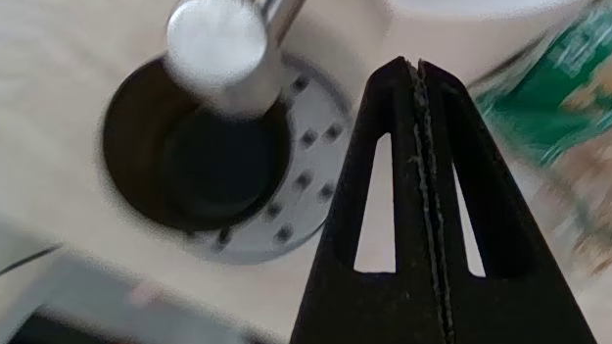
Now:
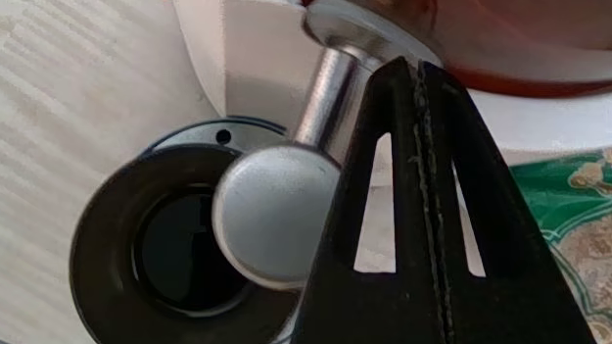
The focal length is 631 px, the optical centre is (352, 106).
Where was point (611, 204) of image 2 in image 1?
[601, 124]
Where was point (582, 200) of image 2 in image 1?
[572, 122]
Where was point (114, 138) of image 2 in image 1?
hidden
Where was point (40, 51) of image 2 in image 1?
[92, 3]
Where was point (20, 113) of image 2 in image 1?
[77, 56]
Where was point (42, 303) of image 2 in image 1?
[99, 217]
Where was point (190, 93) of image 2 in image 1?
hidden
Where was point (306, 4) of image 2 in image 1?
out of view
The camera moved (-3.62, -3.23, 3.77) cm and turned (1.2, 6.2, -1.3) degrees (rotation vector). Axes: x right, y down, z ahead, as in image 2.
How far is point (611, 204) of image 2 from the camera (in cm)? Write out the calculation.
Match in image 1: (601, 124)
Lens distortion: small
Without the rotation = (601, 124) rotated by (-1.2, -6.2, 1.3) degrees = (525, 141)
Shift in x = 525 − 611 = -86 px
Pixels from centre = 525 − 352 = 173 px
Depth = (focal length × move right − pixels from centre × move ahead) ÷ shift = (631 × (-3.62) − 173 × 3.77) ÷ (-86) = (-2284.22 − 652.21) ÷ (-86) = -2936.43 ÷ (-86) = 34.1 cm
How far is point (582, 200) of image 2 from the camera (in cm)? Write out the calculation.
Match in image 1: (572, 122)
Lens distortion: small
Without the rotation = (572, 122) rotated by (-1.2, -6.2, 1.3) degrees = (498, 139)
Shift in x = 498 − 582 = -84 px
Pixels from centre = 498 − 352 = 146 px
Depth = (focal length × move right − pixels from centre × move ahead) ÷ shift = (631 × (-3.62) − 146 × 3.77) ÷ (-84) = (-2284.22 − 550.42) ÷ (-84) = -2834.64 ÷ (-84) = 33.7 cm
